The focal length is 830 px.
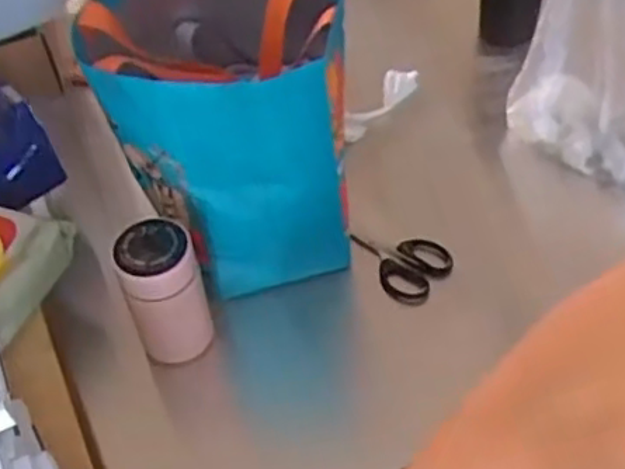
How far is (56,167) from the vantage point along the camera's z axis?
2.619 ft

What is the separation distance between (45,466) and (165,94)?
0.277 meters

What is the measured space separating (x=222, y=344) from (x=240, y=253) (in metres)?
0.093

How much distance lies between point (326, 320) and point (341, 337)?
0.023 metres

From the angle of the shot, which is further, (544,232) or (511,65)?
(511,65)

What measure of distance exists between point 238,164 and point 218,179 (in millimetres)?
23

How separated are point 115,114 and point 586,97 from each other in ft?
1.623

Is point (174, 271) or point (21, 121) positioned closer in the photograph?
point (174, 271)

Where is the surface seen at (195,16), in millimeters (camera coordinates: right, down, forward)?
(-111, -209, 788)

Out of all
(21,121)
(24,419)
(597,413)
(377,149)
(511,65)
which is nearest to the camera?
(597,413)

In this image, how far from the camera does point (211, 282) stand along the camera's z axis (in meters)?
0.764

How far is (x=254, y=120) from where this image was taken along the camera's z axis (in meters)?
0.629

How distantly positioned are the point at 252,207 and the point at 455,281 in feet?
0.723

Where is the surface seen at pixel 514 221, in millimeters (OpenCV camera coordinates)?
(197, -13, 818)

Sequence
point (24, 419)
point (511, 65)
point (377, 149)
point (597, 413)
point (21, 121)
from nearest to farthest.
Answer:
point (597, 413) < point (24, 419) < point (21, 121) < point (377, 149) < point (511, 65)

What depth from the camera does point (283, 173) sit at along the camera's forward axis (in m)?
0.669

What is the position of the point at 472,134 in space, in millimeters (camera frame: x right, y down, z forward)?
(174, -109, 908)

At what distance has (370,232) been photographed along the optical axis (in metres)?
0.799

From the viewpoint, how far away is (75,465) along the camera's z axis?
64.2cm

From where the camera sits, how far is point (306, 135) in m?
0.651

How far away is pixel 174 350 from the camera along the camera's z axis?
71.8 cm

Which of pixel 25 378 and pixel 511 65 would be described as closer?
pixel 25 378

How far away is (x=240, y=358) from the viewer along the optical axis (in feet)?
2.540
